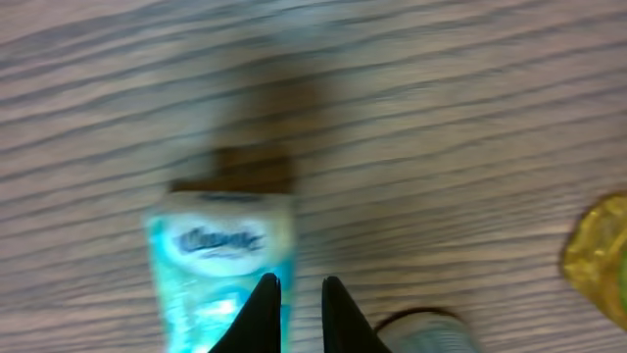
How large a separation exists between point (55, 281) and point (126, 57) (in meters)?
0.105

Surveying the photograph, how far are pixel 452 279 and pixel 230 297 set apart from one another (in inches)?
4.43

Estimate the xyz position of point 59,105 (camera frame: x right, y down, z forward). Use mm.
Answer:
(-94, -26, 118)

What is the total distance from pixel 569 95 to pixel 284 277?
5.69 inches

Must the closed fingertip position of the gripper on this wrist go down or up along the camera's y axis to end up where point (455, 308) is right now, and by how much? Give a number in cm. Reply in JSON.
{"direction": "down", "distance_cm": 3.6}

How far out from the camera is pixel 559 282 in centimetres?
17.0

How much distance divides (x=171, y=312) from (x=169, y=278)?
0.57 inches

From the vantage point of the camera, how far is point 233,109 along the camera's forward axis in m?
0.125

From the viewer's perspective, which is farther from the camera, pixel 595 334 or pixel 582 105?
pixel 595 334

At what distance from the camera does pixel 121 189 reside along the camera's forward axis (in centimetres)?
13.0

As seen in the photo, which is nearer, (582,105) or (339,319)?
(339,319)

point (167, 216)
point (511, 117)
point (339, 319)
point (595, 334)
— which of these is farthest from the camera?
point (595, 334)

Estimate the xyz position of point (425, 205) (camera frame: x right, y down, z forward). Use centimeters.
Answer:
(5.3, 1.4, 14.7)

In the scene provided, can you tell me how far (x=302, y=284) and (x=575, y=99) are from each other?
14.9 centimetres

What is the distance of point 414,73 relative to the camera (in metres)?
0.128

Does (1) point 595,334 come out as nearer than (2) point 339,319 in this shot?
No

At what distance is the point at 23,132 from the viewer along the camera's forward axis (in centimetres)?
11.9

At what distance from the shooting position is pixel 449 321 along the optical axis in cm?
16.8

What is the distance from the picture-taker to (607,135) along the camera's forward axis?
14.6cm

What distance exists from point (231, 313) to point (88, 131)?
88 millimetres

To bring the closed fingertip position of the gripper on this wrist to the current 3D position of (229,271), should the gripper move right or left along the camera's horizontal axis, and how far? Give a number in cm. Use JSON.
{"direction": "left", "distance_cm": 2.8}

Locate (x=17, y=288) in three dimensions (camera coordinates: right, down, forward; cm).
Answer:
(-12.9, 5.0, 13.9)

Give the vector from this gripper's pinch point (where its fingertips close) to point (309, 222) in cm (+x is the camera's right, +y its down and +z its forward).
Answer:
(-0.1, -1.4, 4.9)

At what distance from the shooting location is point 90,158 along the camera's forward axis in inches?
4.92

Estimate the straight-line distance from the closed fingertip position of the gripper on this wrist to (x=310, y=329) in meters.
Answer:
0.081

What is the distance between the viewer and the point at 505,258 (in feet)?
0.528

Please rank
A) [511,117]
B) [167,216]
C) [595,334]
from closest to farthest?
1. [167,216]
2. [511,117]
3. [595,334]
